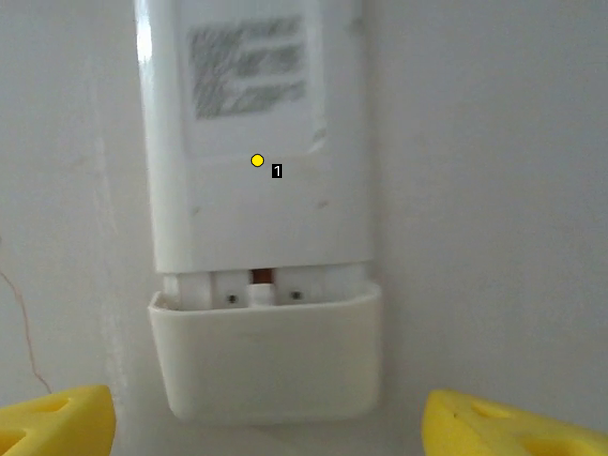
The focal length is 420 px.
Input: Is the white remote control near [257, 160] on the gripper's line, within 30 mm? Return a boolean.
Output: False
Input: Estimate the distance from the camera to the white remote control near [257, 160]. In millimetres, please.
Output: 96
